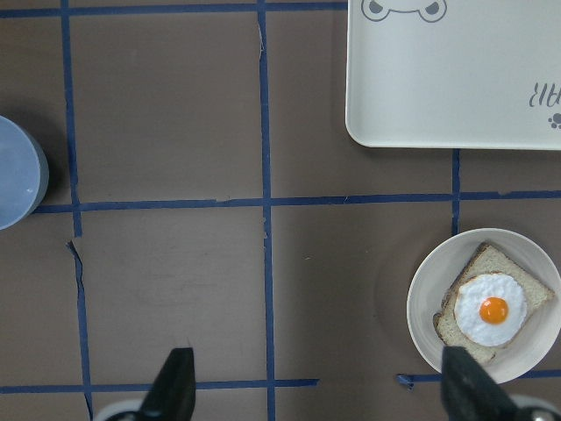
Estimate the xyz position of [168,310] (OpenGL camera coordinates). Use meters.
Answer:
(-0.147, -0.127, -0.523)

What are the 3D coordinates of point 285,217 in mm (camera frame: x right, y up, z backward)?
(3, -7, -516)

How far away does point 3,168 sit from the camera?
0.494 meters

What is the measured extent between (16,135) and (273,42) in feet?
1.072

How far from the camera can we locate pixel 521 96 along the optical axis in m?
0.507

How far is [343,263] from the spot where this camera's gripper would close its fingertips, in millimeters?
367

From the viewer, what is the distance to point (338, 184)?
514 millimetres

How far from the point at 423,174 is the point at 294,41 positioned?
231 mm

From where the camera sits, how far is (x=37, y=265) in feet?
1.696

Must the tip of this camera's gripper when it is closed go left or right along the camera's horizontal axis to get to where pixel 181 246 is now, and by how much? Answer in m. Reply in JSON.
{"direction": "left", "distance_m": 0.142}

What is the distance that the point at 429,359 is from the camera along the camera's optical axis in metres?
0.507

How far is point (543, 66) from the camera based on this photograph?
50.4 cm

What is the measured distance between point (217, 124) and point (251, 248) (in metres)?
0.162

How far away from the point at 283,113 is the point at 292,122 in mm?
15

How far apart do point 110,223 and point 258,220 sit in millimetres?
186

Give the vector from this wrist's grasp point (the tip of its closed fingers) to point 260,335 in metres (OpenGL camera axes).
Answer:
(-0.041, -0.102, -0.367)

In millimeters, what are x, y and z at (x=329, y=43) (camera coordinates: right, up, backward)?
(57, 208, -501)

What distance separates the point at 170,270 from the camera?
0.519m

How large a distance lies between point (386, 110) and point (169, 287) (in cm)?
35.3

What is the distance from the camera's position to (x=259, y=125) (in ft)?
1.665

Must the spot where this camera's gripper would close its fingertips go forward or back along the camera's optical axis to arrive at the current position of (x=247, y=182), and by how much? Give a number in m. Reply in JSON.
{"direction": "forward", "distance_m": 0.352}

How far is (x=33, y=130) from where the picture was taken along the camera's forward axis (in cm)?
50.5
